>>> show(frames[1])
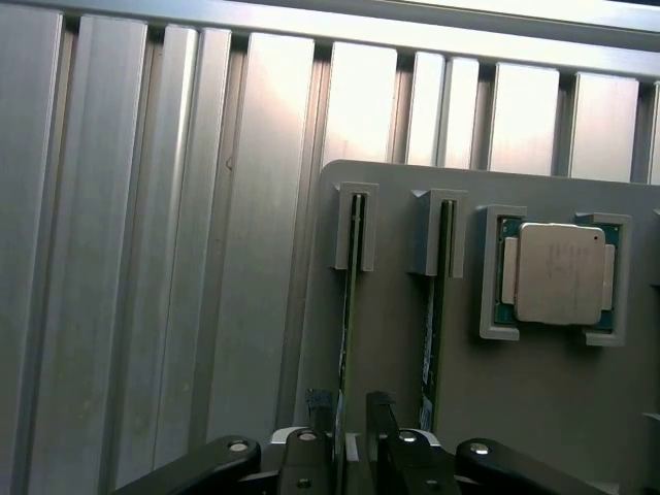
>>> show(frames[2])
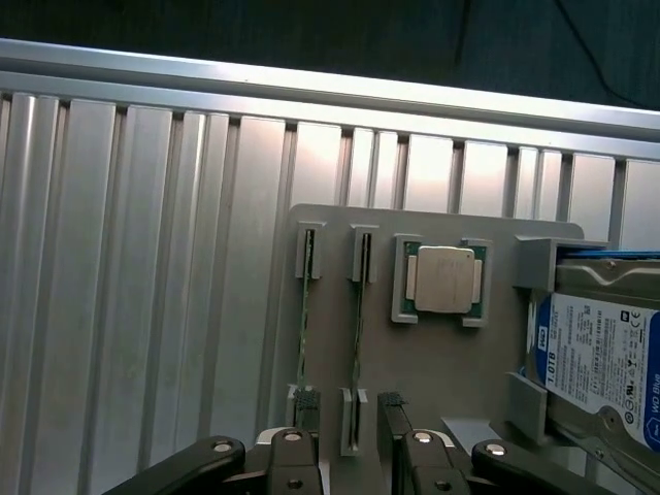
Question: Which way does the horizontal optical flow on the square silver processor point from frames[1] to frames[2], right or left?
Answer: left

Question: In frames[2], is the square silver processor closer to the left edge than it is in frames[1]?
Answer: yes

